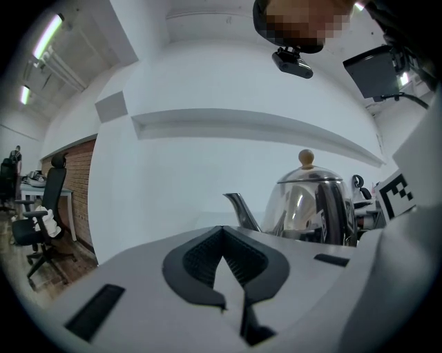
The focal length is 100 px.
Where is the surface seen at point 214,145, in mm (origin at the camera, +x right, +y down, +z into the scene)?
(-58, -240, 803)

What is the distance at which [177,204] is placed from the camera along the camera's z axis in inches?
29.55

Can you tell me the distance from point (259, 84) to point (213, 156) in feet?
2.590

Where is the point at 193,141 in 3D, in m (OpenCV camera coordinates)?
(-0.225, -0.276, 0.797)

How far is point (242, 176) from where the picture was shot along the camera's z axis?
793 mm

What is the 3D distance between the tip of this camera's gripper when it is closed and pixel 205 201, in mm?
681

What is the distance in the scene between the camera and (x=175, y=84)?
26.86 inches

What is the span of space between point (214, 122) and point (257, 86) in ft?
1.676

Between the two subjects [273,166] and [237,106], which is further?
[273,166]

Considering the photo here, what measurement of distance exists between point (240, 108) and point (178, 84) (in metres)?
0.585

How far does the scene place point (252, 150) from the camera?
816mm

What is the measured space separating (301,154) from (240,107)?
2.379ft

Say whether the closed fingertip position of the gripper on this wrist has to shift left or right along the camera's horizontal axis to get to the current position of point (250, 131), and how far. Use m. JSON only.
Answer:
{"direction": "right", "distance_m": 0.240}

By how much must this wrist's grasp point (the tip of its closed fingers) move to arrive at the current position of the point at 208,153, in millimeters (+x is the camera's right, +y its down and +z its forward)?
(-114, -230, 685)

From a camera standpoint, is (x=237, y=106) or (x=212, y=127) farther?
(x=212, y=127)

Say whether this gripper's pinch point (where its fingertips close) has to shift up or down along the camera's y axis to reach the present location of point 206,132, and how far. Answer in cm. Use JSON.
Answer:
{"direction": "up", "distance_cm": 40.8}

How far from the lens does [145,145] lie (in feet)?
2.536

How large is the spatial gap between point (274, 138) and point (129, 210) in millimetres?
1411

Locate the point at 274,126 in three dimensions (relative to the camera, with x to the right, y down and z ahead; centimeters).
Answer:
(47.0, -45.6, 83.4)

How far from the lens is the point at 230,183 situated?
785mm

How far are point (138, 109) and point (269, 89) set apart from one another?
114.6 cm

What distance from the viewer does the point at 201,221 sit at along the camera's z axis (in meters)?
0.600

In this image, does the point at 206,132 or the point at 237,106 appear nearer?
the point at 237,106

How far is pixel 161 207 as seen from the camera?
0.741 metres

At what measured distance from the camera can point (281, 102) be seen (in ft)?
2.350
